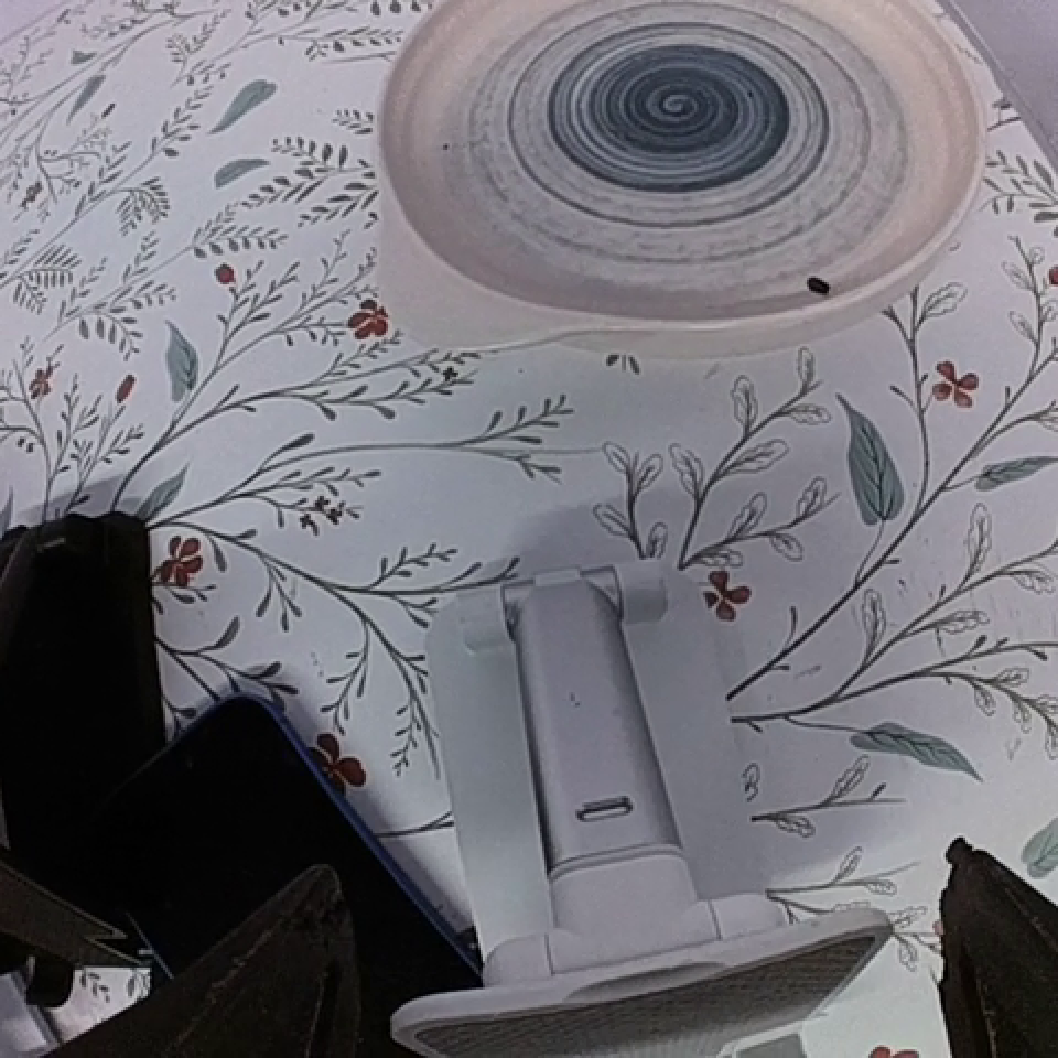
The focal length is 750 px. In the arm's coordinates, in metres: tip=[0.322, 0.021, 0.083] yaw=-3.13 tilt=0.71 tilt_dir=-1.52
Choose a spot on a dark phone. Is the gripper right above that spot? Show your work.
Dark phone: at (217, 836)
Spot straight below the gripper: (648, 903)
Gap right in the image ≈ -0.109 m
Gap up in the image ≈ -0.006 m, after correcting for the viewing angle (in raw pixels, the point is above the landing spot)
Image right, in the arm's axes = (cos(yaw), sin(yaw)) = (cos(-3.13), sin(-3.13)) = (-1.000, -0.012)
Image up, in the arm's axes = (-sin(yaw), cos(yaw)) = (0.012, -1.000)
Move = gap right · image right + gap up · image up = -0.109 · (-1.000, -0.012) + (-0.006) · (0.012, -1.000) = (0.109, 0.007) m
Goal = tip + move = (0.322, 0.021) + (0.109, 0.007) = (0.431, 0.028) m
Length of the move = √(0.109² + 0.007²) = 0.109 m
Lined up (within 0.02 m)? 0.109 ≥ 0.02, so no
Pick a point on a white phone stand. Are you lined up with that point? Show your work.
White phone stand: at (583, 772)
Spot straight below the gripper: (648, 903)
Gap right in the image ≈ -0.010 m
Gap up in the image ≈ 0.018 m
Image right, in the arm's axes = (cos(yaw), sin(yaw)) = (cos(-3.13), sin(-3.13)) = (-1.000, -0.012)
Image up, in the arm's axes = (-sin(yaw), cos(yaw)) = (0.012, -1.000)
Move = gap right · image right + gap up · image up = -0.010 · (-1.000, -0.012) + 0.018 · (0.012, -1.000) = (0.010, -0.018) m
Goal = tip + move = (0.322, 0.021) + (0.010, -0.018) = (0.332, 0.003) m
Length of the move = √(0.010² + (-0.018)²) = 0.021 m
Lined up (within 0.02 m)? 0.021 ≥ 0.02, so no
